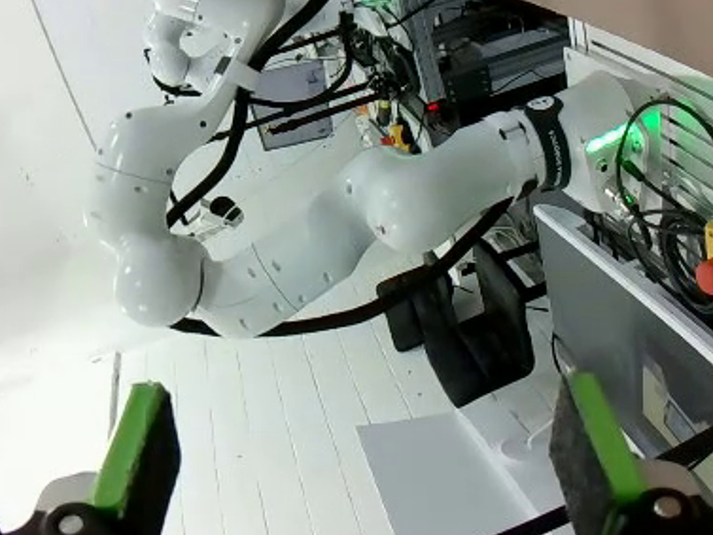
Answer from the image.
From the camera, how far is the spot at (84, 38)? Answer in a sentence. In this image, the depth of the spot at (84, 38) is roughly 4.36 m.
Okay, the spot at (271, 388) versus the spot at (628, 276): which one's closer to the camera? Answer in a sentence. Comparing how far the spot at (271, 388) and the spot at (628, 276) are from the camera, the nearer is the spot at (628, 276).
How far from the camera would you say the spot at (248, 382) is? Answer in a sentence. The picture puts the spot at (248, 382) at a depth of 3.25 m.
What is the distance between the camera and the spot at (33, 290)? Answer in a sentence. In camera coordinates, the spot at (33, 290) has a depth of 4.54 m.
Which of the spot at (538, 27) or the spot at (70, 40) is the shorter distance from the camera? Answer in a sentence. Comparing how far the spot at (538, 27) and the spot at (70, 40) are from the camera, the nearer is the spot at (538, 27).
